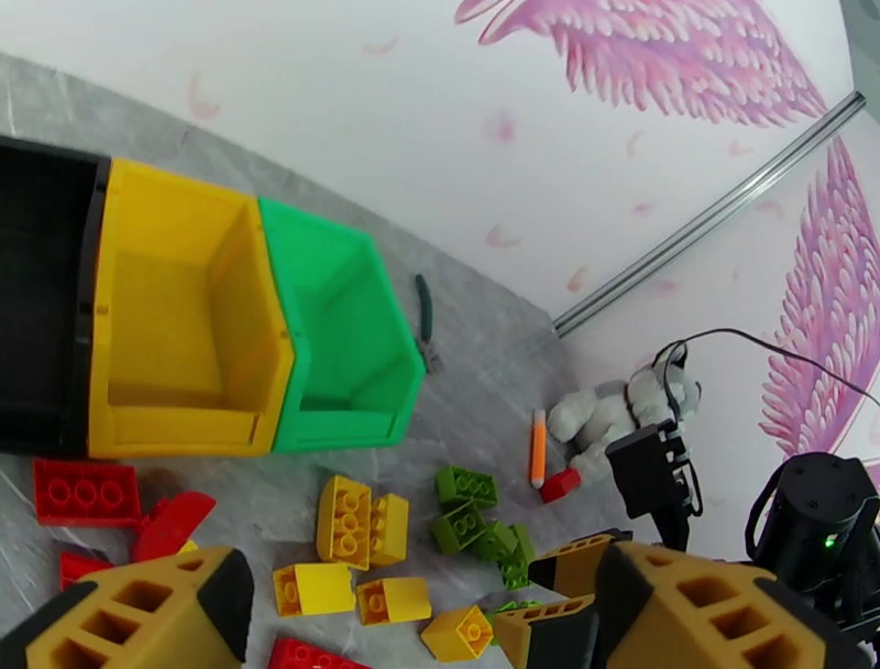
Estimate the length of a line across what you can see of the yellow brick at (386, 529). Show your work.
True size ~ 2.6 cm
Opposite edges: (370, 529), (407, 531)
Size in pixels = sqrt((407 - 370)**2 + (531 - 529)**2) = 37 px
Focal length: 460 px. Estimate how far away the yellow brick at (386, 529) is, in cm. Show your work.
Depth = focal length * true size / size in pixels = 460 * 2.6 / 37 = 32.3 cm
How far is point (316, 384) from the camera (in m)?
0.371
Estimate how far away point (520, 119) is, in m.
0.532
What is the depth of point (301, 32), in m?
0.375
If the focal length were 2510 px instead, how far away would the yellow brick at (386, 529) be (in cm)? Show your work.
Depth = focal length * true size / size in pixels = 2510 * 2.6 / 37 = 176.4 cm
